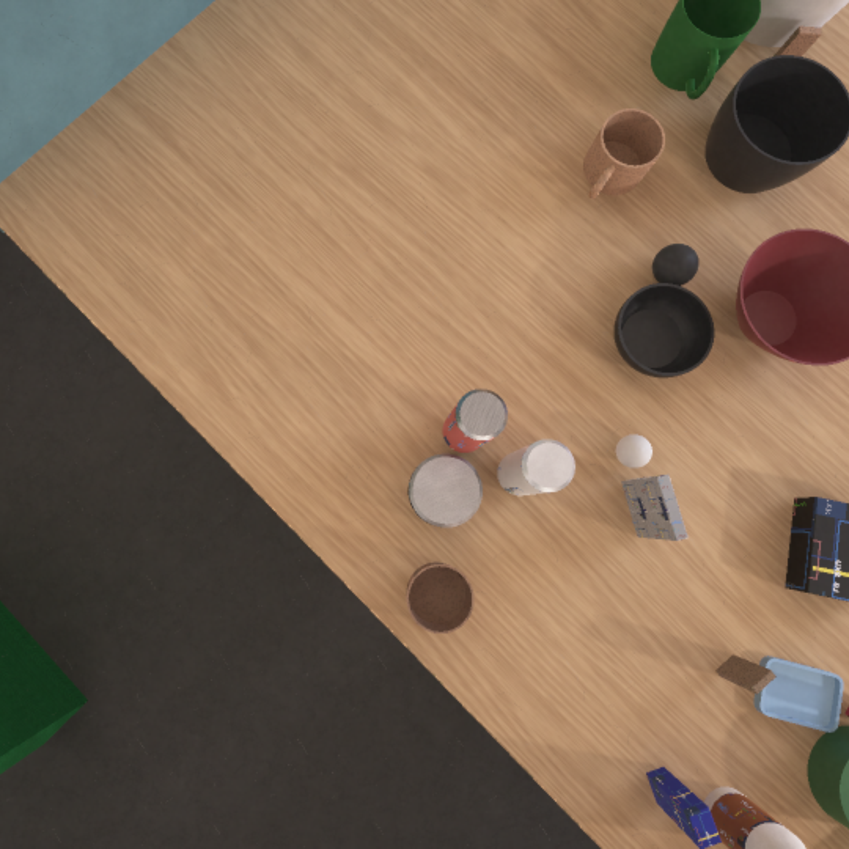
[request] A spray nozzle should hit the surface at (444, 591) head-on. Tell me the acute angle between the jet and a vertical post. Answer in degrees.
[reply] 0
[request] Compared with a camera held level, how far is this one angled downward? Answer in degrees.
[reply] 81
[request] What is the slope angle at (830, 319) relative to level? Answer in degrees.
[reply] 59
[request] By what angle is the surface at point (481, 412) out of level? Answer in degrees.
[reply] 0
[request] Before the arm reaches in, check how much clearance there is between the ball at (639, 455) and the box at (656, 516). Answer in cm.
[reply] 1.2
